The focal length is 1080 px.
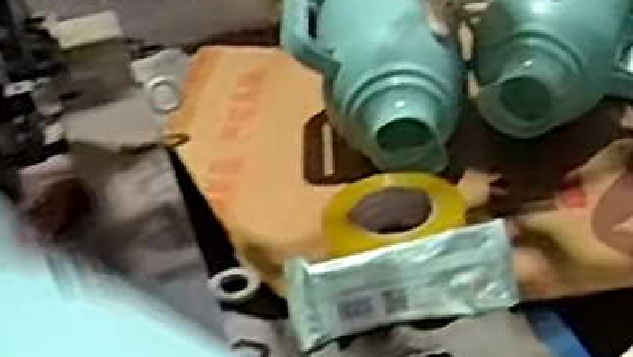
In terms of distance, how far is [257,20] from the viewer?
4.837ft

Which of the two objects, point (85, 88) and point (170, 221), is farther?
point (85, 88)

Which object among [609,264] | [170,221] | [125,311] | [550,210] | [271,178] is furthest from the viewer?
[271,178]

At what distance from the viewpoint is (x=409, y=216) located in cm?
100.3

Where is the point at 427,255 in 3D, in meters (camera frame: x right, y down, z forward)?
(0.095, 0.066, 0.927)

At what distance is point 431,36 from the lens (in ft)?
3.440

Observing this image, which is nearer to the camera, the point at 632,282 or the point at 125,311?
the point at 125,311

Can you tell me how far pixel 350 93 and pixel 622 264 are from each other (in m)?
0.314

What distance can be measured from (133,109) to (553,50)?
402 millimetres

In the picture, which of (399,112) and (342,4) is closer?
(399,112)

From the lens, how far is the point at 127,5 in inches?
59.83

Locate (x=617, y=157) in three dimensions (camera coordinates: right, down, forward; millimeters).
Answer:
(305, -21, 1077)

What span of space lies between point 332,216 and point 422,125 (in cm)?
12.6

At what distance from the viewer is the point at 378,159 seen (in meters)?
1.057

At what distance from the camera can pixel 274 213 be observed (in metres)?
1.092

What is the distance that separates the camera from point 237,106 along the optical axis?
1.281 m

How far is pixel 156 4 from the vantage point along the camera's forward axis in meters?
1.504

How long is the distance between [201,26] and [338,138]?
1.465ft

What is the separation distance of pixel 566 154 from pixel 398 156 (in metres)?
0.234

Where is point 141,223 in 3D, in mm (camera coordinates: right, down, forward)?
(-131, 34, 835)

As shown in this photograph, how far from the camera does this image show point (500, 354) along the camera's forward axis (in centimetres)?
85.6

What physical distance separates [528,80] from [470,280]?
237mm

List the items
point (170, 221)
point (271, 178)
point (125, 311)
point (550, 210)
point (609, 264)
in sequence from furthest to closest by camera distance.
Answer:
1. point (271, 178)
2. point (550, 210)
3. point (609, 264)
4. point (170, 221)
5. point (125, 311)
